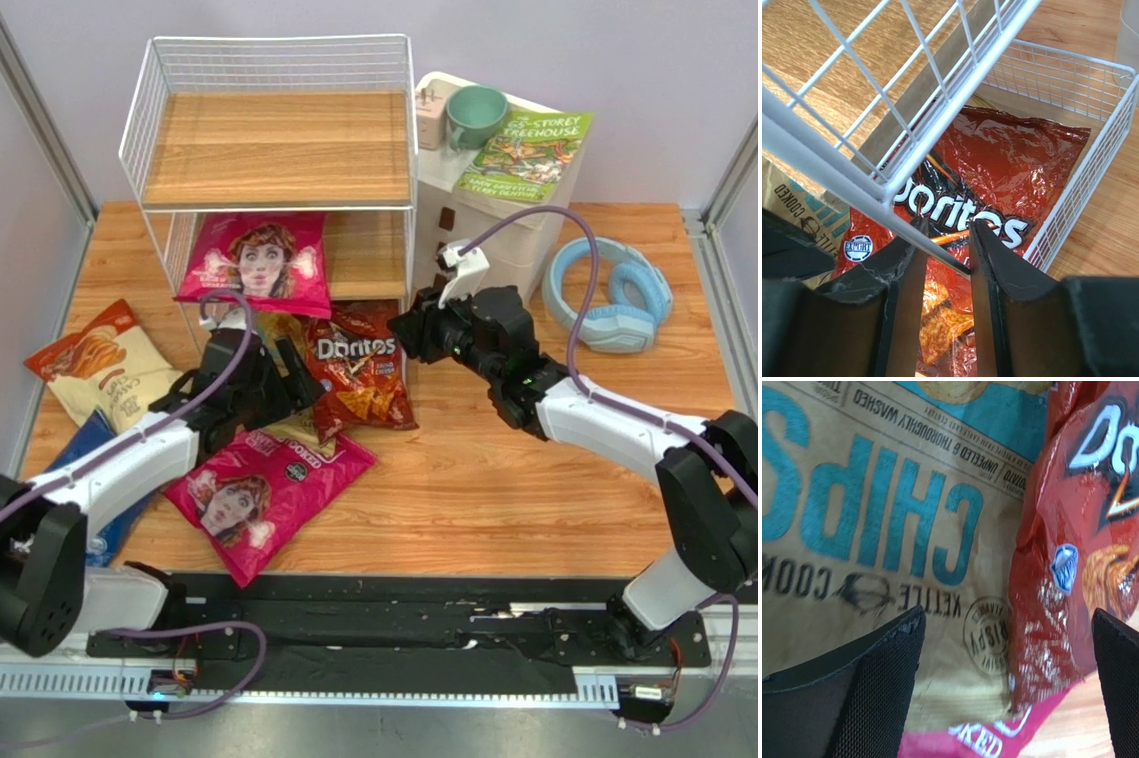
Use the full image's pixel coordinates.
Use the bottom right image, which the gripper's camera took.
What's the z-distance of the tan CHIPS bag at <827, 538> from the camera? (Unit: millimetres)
Its depth is about 144 mm.
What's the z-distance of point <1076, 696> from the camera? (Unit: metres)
Estimated at 0.275 m.
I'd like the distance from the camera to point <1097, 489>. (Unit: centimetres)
The depth is 15.4 cm.
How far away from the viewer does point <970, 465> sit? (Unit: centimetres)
I'd estimate 17.0 cm.
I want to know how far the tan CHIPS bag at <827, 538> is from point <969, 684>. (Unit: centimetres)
I get 9.4 cm.
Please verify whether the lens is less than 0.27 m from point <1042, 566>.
yes
